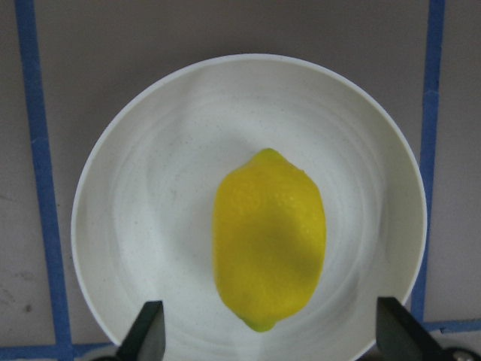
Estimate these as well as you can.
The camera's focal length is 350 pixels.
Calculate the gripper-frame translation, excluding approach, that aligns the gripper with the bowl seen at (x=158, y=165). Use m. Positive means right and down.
[-0.060, -0.062]
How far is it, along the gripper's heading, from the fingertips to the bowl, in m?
0.049
